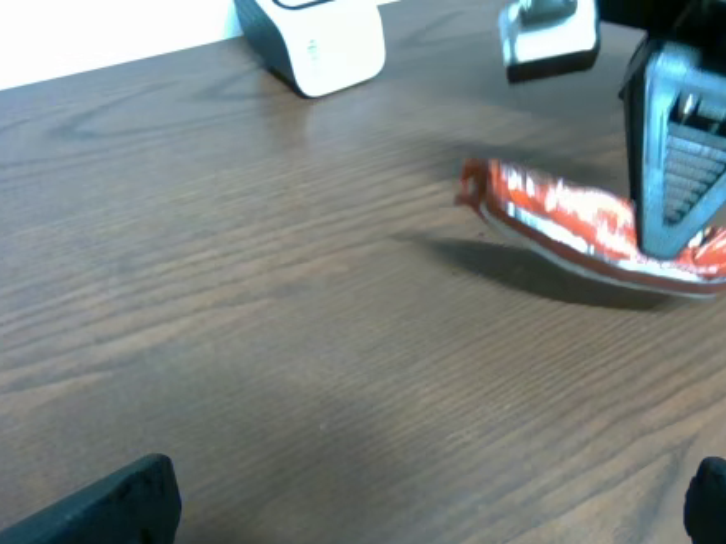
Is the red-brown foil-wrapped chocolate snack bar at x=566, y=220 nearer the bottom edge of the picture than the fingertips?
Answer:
No.
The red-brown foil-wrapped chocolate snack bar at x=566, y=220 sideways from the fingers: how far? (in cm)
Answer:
Roughly 6cm to the right for the red-brown foil-wrapped chocolate snack bar at x=566, y=220.
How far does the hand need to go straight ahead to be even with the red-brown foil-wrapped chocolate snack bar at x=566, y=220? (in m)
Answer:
About 0.15m, forward only.
